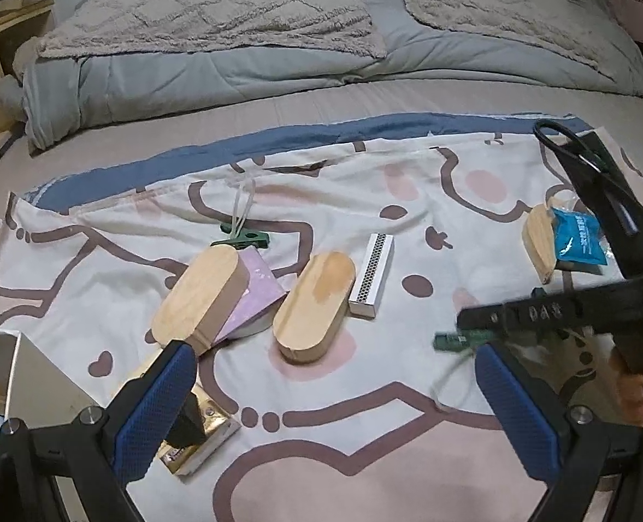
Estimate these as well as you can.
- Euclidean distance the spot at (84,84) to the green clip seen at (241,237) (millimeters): 481
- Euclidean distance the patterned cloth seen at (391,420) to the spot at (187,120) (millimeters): 537
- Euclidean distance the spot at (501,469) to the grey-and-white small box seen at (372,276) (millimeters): 169
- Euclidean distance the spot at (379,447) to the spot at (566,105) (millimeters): 790
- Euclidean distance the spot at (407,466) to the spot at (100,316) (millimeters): 270
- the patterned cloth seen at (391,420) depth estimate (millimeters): 194
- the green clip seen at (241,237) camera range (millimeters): 293
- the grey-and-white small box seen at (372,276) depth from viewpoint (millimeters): 249
